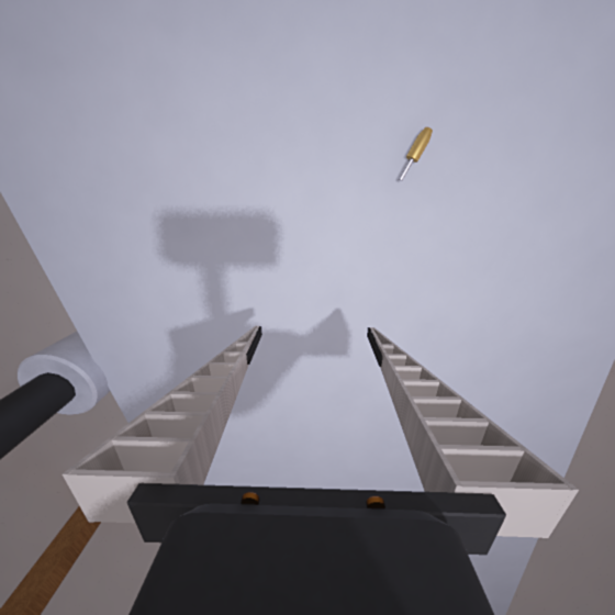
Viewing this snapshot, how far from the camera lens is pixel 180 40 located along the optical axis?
0.611 feet

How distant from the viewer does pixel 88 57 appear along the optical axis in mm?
191

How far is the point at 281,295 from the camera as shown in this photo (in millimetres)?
266

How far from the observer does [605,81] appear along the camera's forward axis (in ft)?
0.634

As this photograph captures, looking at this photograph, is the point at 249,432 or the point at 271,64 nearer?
the point at 271,64

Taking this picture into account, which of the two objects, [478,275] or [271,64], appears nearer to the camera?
[271,64]

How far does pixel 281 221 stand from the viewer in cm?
23.6

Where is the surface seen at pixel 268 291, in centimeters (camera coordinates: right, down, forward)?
(-4.2, -1.7, 26.4)

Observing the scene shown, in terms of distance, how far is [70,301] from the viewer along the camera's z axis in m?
0.271

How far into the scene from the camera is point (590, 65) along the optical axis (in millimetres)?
190

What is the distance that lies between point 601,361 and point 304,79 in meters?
0.443

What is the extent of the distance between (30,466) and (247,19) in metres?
2.652

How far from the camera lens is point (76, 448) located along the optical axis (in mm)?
1570

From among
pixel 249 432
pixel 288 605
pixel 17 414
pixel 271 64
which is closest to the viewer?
pixel 288 605

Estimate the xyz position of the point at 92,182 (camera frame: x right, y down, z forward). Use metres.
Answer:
(-0.197, -0.114, 0.225)

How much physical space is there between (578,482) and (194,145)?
2741 mm

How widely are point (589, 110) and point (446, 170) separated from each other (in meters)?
0.115

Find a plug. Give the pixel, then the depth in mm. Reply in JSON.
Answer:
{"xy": [417, 149], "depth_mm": 203}
